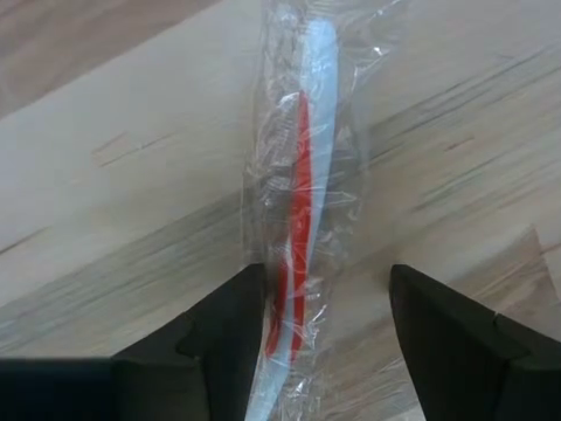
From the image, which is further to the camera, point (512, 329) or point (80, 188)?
point (80, 188)

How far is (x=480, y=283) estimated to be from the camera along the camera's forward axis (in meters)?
0.105

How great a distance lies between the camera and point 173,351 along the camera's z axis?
5.8cm

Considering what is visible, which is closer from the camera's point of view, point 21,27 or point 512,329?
point 512,329

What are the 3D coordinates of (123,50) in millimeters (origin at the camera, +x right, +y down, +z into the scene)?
(-38, -38, 93)

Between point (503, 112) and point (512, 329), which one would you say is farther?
point (503, 112)

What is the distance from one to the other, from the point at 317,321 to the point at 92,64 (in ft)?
0.291

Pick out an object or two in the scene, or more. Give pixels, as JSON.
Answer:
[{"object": "clear-wrapped stick", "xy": [303, 176]}]

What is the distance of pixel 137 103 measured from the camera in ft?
0.314

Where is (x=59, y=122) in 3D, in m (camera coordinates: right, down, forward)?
(-0.055, -0.022, 0.097)

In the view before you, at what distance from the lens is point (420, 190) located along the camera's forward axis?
9.9 centimetres

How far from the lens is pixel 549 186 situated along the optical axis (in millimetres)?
98

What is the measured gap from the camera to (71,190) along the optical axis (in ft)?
0.333

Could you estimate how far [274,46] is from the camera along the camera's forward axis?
91 mm

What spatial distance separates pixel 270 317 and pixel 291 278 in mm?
14

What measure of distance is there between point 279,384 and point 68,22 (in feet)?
0.360

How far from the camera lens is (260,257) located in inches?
4.09

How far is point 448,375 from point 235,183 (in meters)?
0.066
